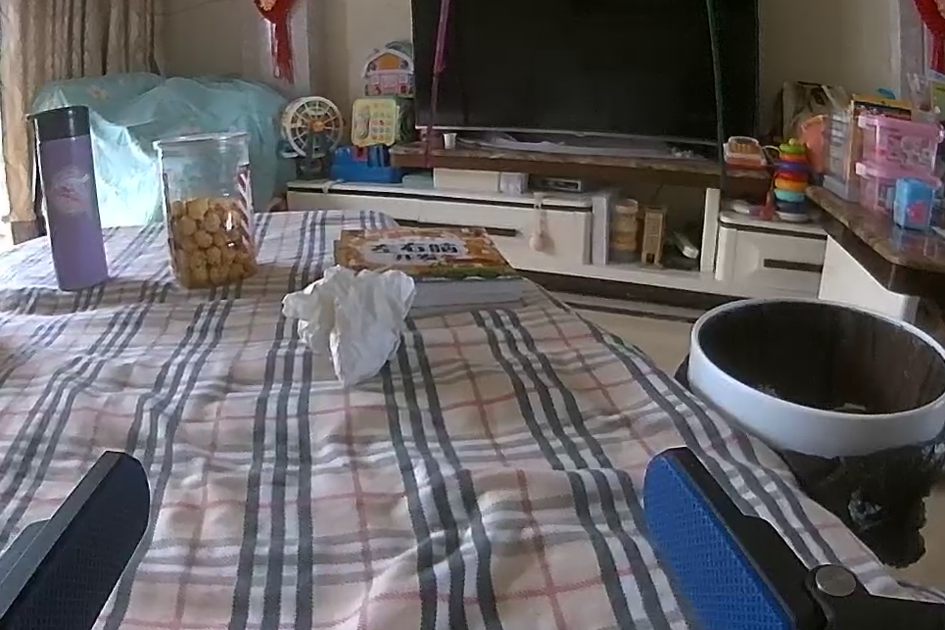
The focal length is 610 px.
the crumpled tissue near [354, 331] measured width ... 0.081 meters
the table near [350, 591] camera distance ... 0.223 meters
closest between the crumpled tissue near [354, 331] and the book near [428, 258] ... the crumpled tissue
